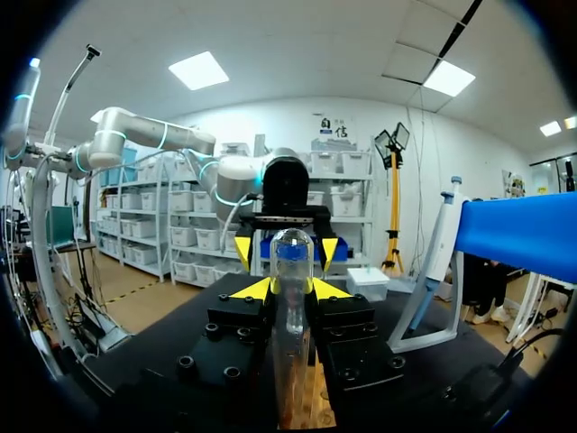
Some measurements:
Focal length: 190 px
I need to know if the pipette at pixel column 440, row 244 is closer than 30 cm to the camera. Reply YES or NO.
YES.
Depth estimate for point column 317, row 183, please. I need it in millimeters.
Approximately 2222 mm.
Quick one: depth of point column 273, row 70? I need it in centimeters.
Approximately 182.9 cm.
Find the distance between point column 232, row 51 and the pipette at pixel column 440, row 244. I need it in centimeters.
Approximately 229.8 cm.
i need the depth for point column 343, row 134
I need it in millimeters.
Approximately 2297 mm.
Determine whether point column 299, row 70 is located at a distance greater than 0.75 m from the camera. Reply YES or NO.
YES.
